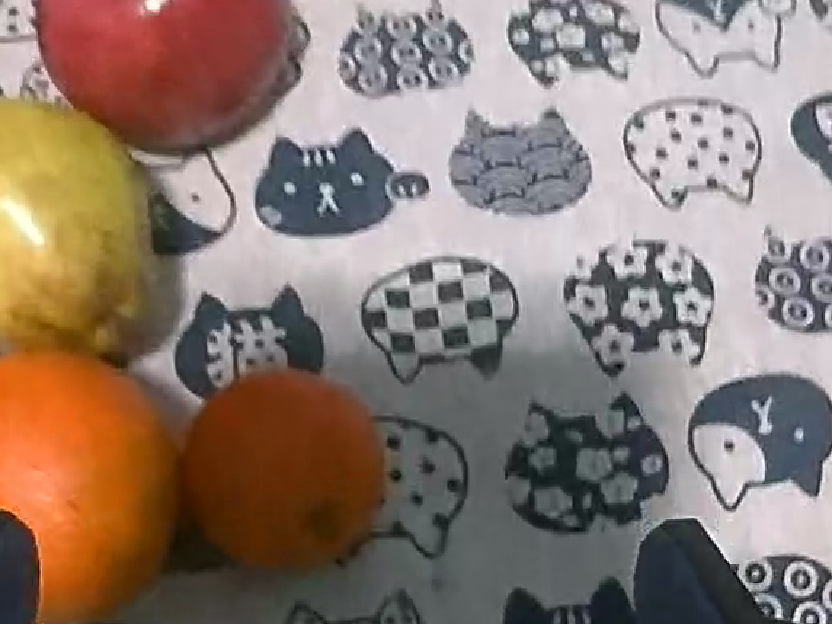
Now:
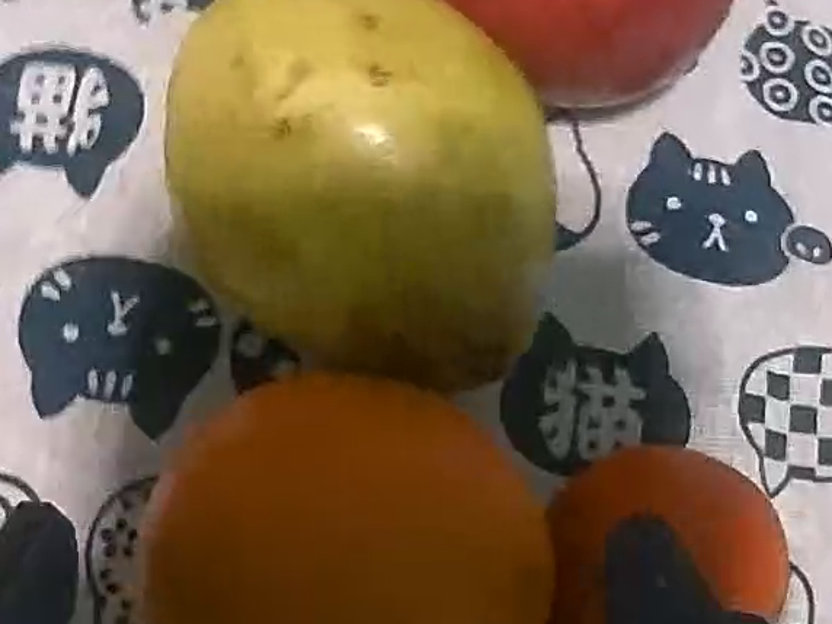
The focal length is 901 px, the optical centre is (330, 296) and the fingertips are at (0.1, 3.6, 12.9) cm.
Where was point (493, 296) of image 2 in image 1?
[96, 281]
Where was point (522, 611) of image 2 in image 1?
[156, 506]
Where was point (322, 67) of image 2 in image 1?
out of view
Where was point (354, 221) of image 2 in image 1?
out of view
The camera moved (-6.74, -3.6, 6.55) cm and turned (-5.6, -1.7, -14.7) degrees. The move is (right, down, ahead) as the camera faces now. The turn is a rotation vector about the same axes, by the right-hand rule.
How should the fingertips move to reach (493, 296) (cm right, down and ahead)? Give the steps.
Match in image 1: (96, 281)
Lens distortion: small
Without the rotation = (96, 281) rotated by (5.6, 1.7, 14.7) degrees = (145, 138)
Disparity in x = 145 - 493 = -348 px
Pixels from centre = 145 - 330 = -185 px
Depth = (focal length * move right - pixels from centre * move ahead) / disparity = (901 * (-6.74) - (-185) * 6.55) / (-348) = (-6072.74 - (-1211.75)) / (-348) = -4860.99 / (-348) = 14.0 cm
Right of the camera = (x - centre x) * depth / focal length = (493 - 330) * 14.0 / 901 = 2.5 cm
Down from the camera = (y - centre y) * depth / focal length = (296 - 296) * 14.0 / 901 = 0.0 cm
Offset = (right, down, depth) - fingertips = (2.5, 0.0, 14.0) - (0.1, 3.6, 12.9) = (2.4, -3.6, 1.1) cm
Between the fingers? no
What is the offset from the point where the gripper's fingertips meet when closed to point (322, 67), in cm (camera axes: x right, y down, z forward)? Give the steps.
Match in image 1: out of view, so can't triangulate
Depth: about 12.7 cm
Right of the camera = (x - centre x) * depth / focal length = (322 - 330) * 12.7 / 901 = -0.1 cm
Down from the camera = (y - centre y) * depth / focal length = (67 - 296) * 12.7 / 901 = -3.2 cm
Offset = (right, down, depth) - fingertips = (-0.1, -3.2, 12.7) - (0.1, 3.6, 12.9) = (-0.2, -6.8, -0.2) cm
Between the fingers? no
